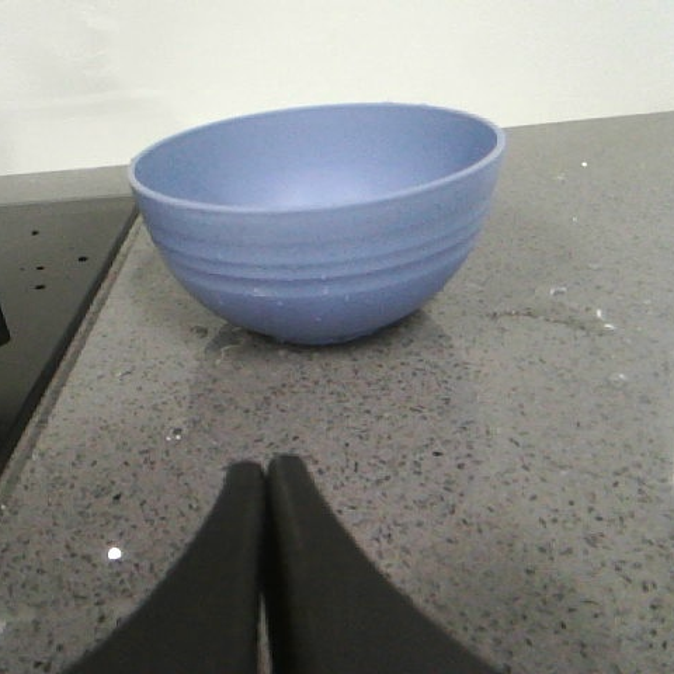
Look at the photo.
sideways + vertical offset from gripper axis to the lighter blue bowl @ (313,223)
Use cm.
Go 1.5 cm to the right and 2.4 cm up.
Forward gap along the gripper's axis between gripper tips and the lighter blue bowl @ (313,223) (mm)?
Around 117 mm to go.
